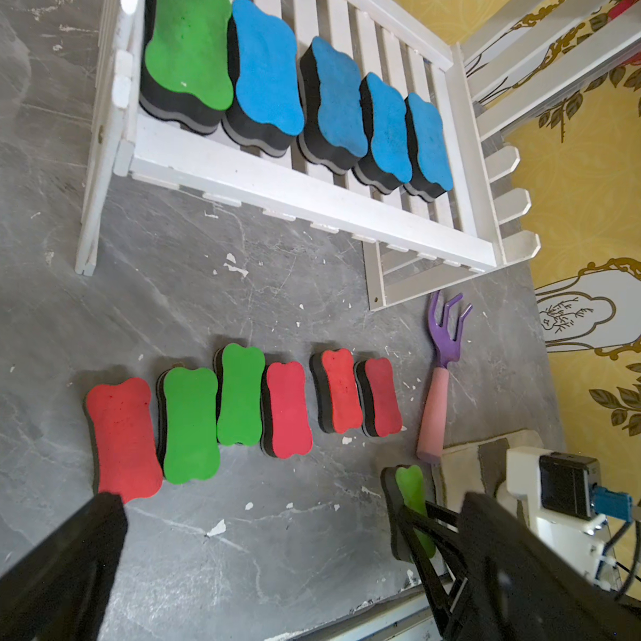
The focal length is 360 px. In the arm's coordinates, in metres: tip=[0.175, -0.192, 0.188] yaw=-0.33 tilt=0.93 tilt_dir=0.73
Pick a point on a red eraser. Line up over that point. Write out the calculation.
Red eraser: pixel (115, 404)
Spot straight below the gripper: (144, 466)
Gap right in the picture ≈ -0.022 m
Gap up in the picture ≈ 0.036 m
Picture right, in the arm's axes = (cos(yaw), sin(yaw)) = (cos(-0.33), sin(-0.33)) = (0.946, -0.324)
Picture up, in the arm's axes = (-sin(yaw), cos(yaw)) = (0.324, 0.946)
Move = gap right × picture right + gap up × picture up = -0.022 × (0.946, -0.324) + 0.036 × (0.324, 0.946) = (-0.009, 0.041) m
Goal = tip + move = (0.175, -0.192) + (-0.009, 0.041) = (0.166, -0.151) m
Distance to move = √((-0.009)² + 0.041²) = 0.042 m
Already lined up (within 0.02 m)? 0.042 ≥ 0.02, so no
